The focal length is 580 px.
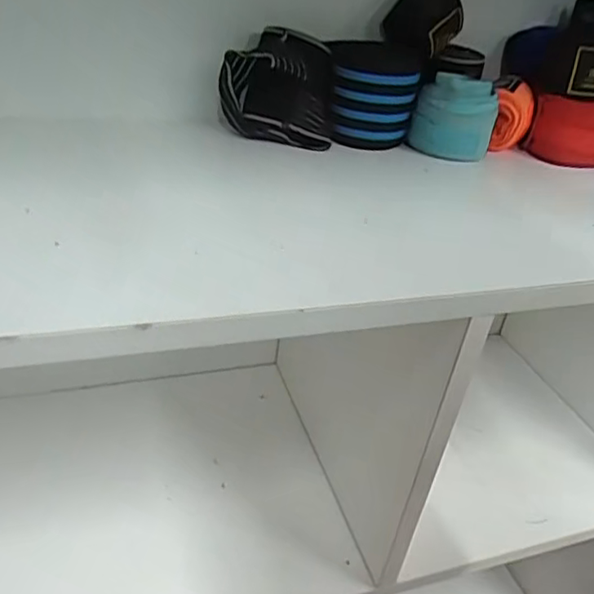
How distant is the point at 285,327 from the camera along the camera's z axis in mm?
307

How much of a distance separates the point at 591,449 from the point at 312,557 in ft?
1.17

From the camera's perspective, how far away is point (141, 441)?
1.901 ft

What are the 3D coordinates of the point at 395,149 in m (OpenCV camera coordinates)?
(0.090, -0.135, 0.535)

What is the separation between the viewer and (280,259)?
541mm

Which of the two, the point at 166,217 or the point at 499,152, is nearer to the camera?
the point at 166,217

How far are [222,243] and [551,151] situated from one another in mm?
325

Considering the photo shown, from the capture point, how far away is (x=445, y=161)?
0.53 m

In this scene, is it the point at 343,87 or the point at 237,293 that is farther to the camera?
the point at 237,293

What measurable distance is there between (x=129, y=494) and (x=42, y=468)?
0.274 feet

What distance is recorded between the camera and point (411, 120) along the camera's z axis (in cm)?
53.4

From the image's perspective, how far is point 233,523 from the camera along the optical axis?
56.6cm

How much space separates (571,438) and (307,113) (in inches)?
18.87

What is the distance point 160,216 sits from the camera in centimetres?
51.0

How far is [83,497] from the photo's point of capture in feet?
1.79

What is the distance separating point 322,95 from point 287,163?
0.07 m

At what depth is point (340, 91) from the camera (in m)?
0.51

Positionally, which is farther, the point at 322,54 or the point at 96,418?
the point at 96,418

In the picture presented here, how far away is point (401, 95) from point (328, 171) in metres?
0.09

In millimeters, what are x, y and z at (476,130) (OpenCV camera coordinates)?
(160, -149, 519)

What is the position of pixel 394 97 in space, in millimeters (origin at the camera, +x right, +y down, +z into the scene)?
(84, -172, 503)
